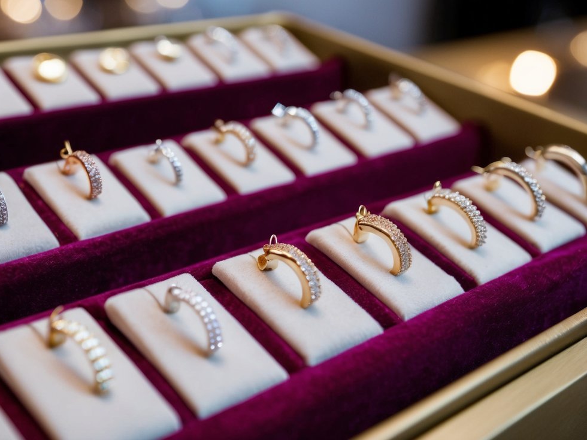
**Question:** How far from the camera would you say the curved earring band at column 84, row 344 is? (Unit: mm)
**Answer:** 168

**Question:** Compute the depth of the white fabric pad at column 190, row 346 in camera coordinates. (Unit: mm)
**Answer:** 182

